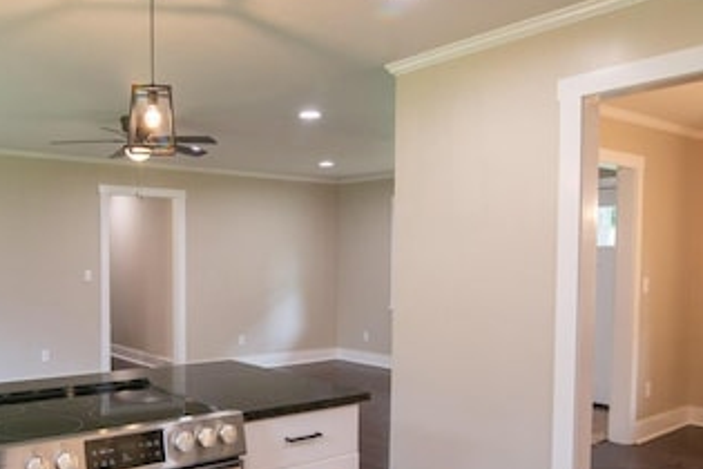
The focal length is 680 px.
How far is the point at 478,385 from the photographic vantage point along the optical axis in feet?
11.1

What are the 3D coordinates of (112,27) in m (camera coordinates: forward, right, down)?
(3.08, -1.11, -0.94)

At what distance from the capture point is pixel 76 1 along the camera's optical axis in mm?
2749

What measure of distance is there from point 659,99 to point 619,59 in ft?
6.80

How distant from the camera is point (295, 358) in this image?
875 cm

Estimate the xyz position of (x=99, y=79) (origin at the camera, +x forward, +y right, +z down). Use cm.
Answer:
(392, -150, -91)

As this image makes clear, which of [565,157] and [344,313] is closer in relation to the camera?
[565,157]

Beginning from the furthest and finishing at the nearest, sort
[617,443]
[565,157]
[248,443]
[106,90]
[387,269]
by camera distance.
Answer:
[387,269]
[617,443]
[106,90]
[565,157]
[248,443]

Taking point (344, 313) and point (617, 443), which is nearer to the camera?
point (617, 443)

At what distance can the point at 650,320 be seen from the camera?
221 inches

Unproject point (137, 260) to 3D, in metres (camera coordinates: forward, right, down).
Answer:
(8.60, -2.84, 0.34)

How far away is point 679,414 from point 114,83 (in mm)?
5100

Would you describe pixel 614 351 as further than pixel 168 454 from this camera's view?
Yes

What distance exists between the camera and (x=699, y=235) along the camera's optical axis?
6049 millimetres

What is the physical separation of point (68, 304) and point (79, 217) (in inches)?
35.7

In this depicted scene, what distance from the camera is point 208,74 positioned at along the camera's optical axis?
3915 millimetres

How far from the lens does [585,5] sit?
3.06 metres

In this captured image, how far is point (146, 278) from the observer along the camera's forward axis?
27.5 ft

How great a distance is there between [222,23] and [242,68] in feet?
2.38

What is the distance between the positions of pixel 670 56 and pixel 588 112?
0.37 meters

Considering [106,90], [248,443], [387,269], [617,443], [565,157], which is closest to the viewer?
[248,443]

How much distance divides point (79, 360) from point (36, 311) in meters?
0.70

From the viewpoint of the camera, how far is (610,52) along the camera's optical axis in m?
3.04
